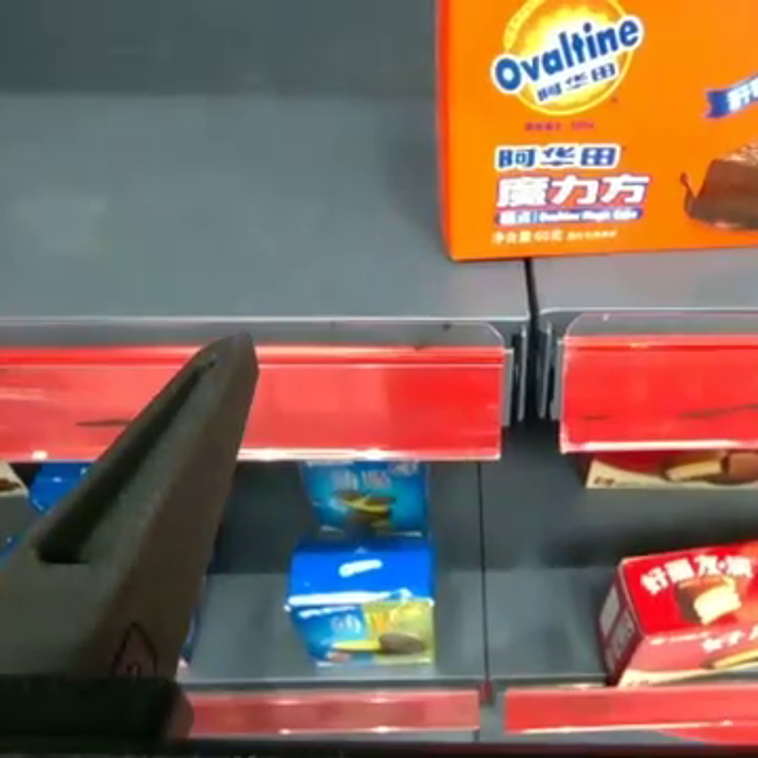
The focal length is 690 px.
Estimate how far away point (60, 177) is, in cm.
26.9
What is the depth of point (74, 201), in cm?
26.0
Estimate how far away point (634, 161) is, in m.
0.214
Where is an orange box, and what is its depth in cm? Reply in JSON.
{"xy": [660, 125], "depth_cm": 20.5}
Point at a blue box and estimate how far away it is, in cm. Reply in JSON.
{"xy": [361, 582], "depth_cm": 45.2}
